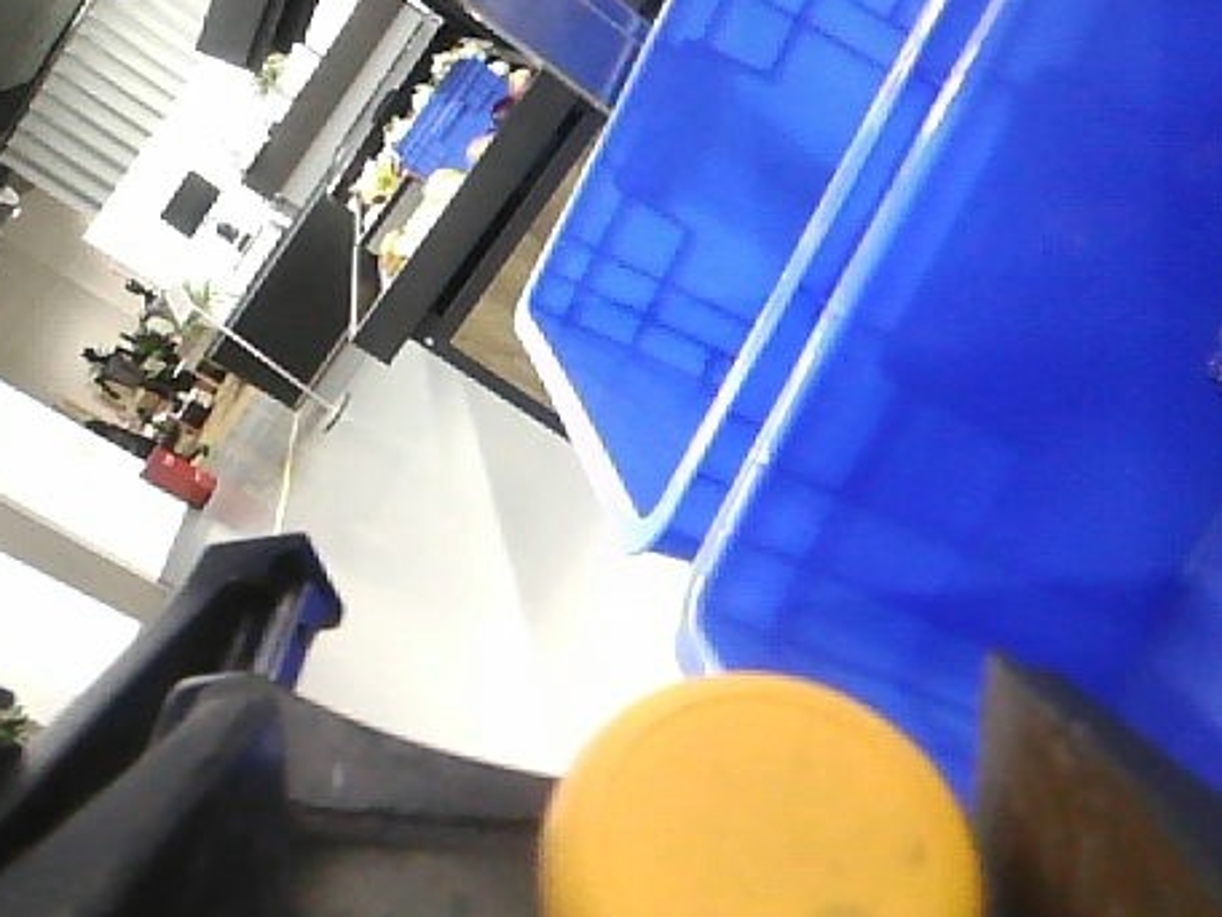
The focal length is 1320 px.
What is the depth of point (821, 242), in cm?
46.1
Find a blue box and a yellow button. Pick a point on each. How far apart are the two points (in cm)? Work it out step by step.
Blue box: at (1000, 459), depth ≈ 43.8 cm
Yellow button: at (762, 896), depth ≈ 10.8 cm
Offset in the image plane ≈ 12.1 cm
Depth offset = 43.8 − 10.8 = 33.0 cm
Straight-line distance = √(offset in the image plane² + depth offset²) = √(12.1² + 33.0²) = 35.1 cm
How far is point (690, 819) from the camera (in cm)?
11.3
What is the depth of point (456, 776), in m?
0.159
